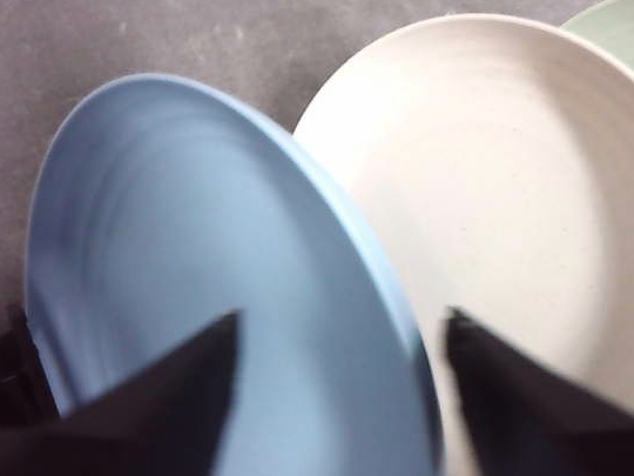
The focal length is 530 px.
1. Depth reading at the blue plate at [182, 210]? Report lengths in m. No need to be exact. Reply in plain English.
The distance from the camera to the blue plate at [182, 210] is 0.18 m.
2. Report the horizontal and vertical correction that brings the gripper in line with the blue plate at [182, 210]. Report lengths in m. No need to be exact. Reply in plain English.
You point straight at the blue plate at [182, 210] after moving 0.06 m left and 0.01 m up.
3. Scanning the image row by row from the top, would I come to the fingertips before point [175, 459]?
Yes.
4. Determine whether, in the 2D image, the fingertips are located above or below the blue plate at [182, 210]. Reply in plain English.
The fingertips appear below the blue plate at [182, 210] in the 2D image.
